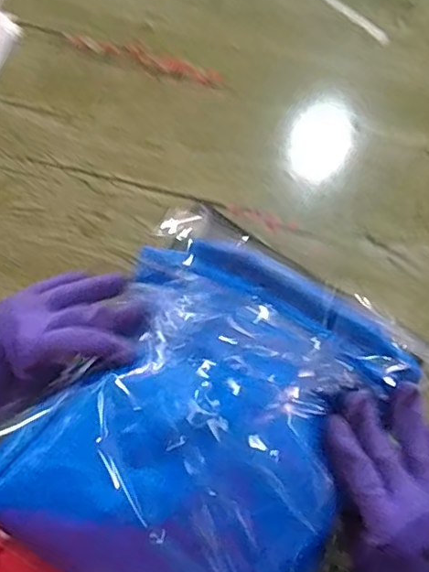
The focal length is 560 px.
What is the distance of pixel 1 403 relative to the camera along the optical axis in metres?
0.39

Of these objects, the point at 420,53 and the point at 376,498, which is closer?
the point at 376,498

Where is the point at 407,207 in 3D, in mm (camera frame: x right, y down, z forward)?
(186, -75, 556)

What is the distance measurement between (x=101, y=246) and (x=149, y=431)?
0.21 m

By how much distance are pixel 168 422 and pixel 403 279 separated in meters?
0.28

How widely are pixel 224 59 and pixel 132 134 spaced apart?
138 millimetres

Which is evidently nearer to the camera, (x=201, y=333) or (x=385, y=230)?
(x=201, y=333)

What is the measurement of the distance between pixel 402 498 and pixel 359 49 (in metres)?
0.49

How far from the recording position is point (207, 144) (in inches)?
22.65

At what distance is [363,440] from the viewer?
0.38 m

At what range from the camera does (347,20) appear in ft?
2.17

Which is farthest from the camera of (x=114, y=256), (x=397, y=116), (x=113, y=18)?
(x=113, y=18)

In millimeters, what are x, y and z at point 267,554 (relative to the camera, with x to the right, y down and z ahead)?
(34, 176, 358)

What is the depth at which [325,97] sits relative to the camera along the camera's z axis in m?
0.61

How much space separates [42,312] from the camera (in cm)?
40.1

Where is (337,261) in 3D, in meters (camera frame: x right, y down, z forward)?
(0.114, -0.022, 0.527)

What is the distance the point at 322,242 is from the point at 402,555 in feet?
0.92

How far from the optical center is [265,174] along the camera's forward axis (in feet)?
1.85

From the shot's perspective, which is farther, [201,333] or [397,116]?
[397,116]

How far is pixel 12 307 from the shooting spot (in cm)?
41.5

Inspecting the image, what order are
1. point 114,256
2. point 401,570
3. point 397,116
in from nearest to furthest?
point 401,570 → point 114,256 → point 397,116

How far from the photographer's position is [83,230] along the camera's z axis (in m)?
0.52

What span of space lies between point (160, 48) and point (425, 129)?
290mm
